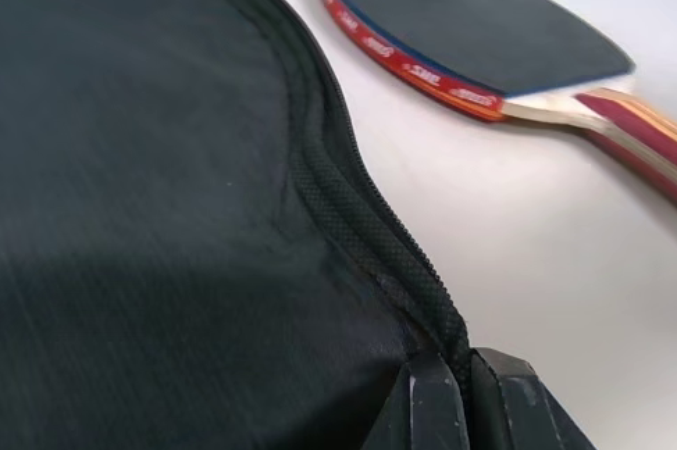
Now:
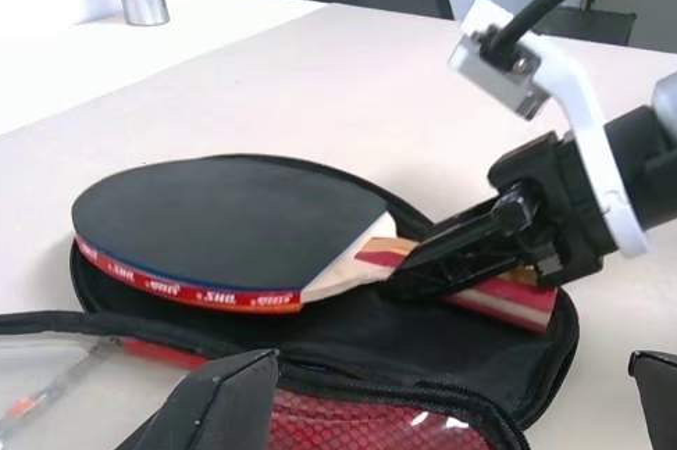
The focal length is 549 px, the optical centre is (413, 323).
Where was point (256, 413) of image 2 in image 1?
on the gripper
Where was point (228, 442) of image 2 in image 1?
on the gripper
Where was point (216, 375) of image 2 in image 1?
on the gripper
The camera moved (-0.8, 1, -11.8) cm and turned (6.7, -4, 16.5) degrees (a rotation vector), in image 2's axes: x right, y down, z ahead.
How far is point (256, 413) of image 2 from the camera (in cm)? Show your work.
Same point in image 1: it moves with the camera, so can't triangulate
Depth: about 8.9 cm
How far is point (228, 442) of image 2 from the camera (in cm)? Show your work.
Same point in image 1: it moves with the camera, so can't triangulate
Depth: about 7.5 cm
